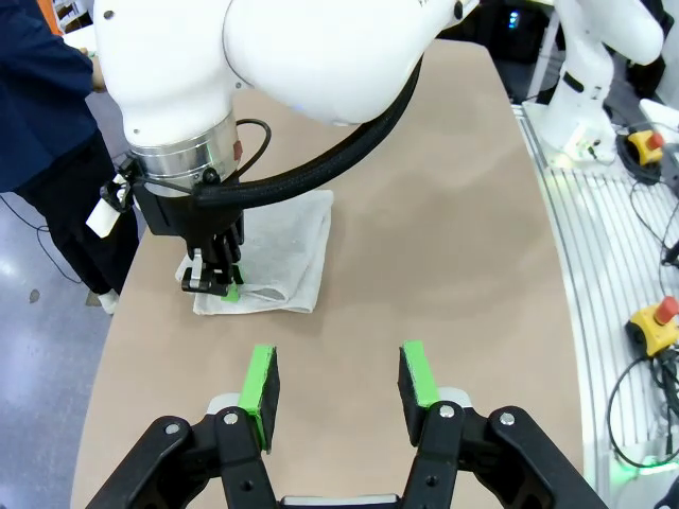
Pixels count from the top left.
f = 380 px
In this picture, how far from the camera is the spot at 256,169?
(a) 1.609 m (b) 0.584 m (c) 0.352 m (d) 0.970 m
=> (b) 0.584 m
Give me the range from the camera to the spot at 308,376.
(a) 0.409 m (b) 0.579 m
=> (a) 0.409 m
what depth is the spot at 50,381 at
(a) 0.578 m (b) 0.865 m (c) 0.387 m (d) 1.294 m
=> (d) 1.294 m
